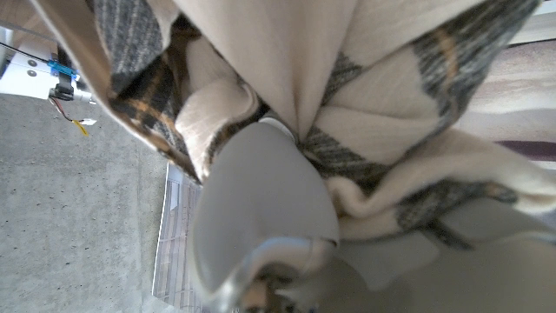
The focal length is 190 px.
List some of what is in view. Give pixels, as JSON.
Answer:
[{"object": "bunched scarf", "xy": [391, 104]}]

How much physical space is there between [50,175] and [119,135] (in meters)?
0.233

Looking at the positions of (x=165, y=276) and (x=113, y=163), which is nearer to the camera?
(x=113, y=163)

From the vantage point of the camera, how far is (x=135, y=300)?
2.834ft

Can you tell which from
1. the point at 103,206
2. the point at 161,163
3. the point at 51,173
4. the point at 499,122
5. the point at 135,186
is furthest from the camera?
the point at 161,163

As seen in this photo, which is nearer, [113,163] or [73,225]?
[73,225]

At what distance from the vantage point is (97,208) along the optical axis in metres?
0.724

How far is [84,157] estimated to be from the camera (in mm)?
686

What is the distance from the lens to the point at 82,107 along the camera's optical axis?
680 millimetres

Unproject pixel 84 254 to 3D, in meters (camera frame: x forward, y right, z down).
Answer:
(0.696, -0.703, 0.293)

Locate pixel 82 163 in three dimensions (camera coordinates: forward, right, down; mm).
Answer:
(683, -696, -10)

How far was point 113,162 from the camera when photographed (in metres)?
0.763

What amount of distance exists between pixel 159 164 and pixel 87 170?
26.1 cm

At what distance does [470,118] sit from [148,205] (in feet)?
3.769

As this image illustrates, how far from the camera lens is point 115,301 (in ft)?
2.600

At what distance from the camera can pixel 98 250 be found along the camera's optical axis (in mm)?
732

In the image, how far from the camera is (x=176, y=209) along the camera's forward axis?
0.870m

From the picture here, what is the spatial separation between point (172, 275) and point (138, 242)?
0.676 feet
